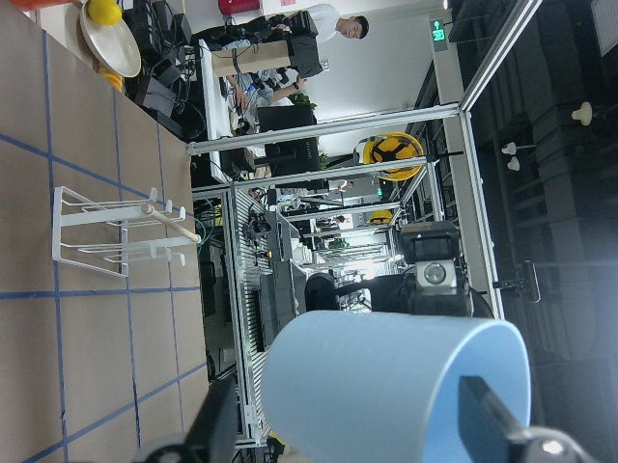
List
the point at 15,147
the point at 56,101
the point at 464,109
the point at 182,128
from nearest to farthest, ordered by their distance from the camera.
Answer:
the point at 15,147 < the point at 56,101 < the point at 464,109 < the point at 182,128

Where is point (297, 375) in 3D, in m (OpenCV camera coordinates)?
(-0.006, 0.059, 0.186)

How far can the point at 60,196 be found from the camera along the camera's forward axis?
78.9cm

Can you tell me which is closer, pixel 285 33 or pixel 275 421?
pixel 275 421

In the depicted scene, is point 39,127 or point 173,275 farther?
point 173,275

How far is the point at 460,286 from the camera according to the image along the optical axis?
0.699 feet

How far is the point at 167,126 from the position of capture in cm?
135.6

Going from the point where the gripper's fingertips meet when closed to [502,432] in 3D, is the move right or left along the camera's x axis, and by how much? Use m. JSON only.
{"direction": "right", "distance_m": 0.043}

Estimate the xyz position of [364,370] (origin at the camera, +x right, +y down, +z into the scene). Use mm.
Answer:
(20, 52, 168)

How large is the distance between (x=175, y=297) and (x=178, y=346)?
0.441 ft

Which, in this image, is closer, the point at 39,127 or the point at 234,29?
the point at 39,127

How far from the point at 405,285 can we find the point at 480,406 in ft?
0.463

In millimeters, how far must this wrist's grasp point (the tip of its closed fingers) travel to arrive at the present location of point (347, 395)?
6

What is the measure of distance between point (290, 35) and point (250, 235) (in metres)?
0.990

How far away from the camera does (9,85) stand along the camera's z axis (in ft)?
2.307

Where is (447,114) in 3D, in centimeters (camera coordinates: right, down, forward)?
(42.8, -37.6, 141.3)

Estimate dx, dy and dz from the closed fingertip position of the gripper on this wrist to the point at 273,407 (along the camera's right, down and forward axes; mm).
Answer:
(-29, 18, 34)

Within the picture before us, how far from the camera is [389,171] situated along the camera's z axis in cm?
212.0

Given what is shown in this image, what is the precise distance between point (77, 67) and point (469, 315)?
3.161ft

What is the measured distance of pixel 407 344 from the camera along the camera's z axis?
0.554 feet

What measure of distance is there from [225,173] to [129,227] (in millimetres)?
1205

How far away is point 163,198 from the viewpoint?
1.258 metres

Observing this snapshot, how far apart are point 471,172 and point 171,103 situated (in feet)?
3.165

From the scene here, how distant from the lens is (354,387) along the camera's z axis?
0.166 metres

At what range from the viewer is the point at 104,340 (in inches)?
34.69

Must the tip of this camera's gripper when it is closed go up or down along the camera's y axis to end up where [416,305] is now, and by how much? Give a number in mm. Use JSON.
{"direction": "up", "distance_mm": 22}

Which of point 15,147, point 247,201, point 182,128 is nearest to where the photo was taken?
point 15,147
